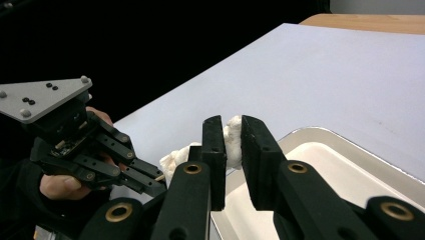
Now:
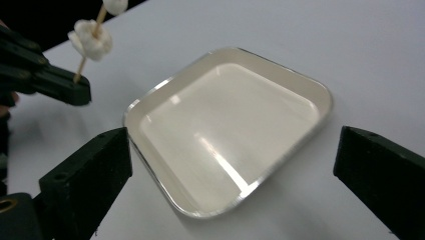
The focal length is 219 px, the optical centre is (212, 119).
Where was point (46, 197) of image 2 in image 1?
on the gripper
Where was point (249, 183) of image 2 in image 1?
out of view
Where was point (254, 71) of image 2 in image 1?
[345, 158]
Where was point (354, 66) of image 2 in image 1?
out of view
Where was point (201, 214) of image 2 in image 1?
out of view
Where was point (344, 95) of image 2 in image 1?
out of view
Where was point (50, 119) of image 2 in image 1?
hidden
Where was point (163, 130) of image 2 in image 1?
[245, 218]
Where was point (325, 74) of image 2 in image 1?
out of view
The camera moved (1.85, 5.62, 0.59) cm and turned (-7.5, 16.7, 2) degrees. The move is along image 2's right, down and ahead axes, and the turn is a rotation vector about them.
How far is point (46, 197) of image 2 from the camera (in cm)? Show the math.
In image 1: it moves with the camera, so can't triangulate
Estimated depth ≈ 5.5 cm
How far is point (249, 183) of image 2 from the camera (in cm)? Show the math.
In image 1: out of view, so can't triangulate
Estimated depth ≈ 15.6 cm
